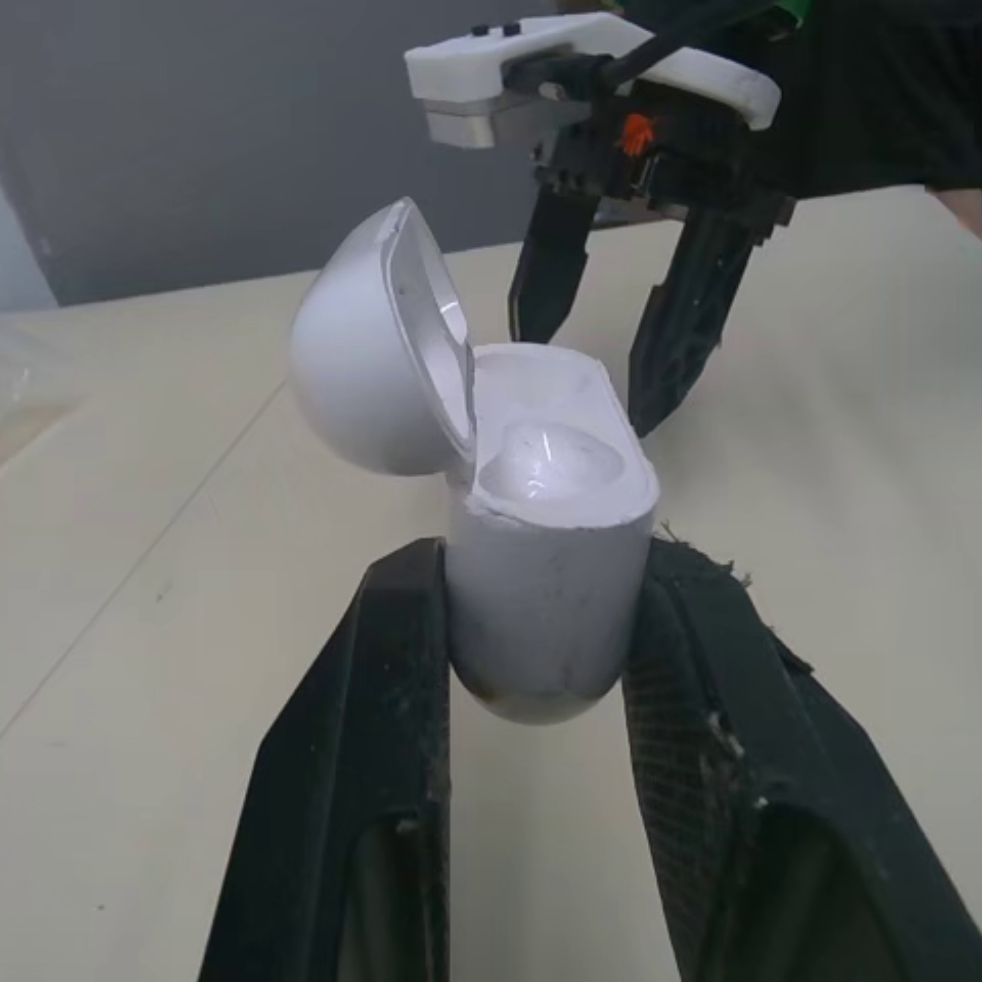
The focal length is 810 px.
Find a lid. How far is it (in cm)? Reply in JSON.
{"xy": [377, 348], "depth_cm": 7.4}
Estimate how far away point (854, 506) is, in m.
0.274
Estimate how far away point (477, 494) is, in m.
0.076
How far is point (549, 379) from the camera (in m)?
0.096
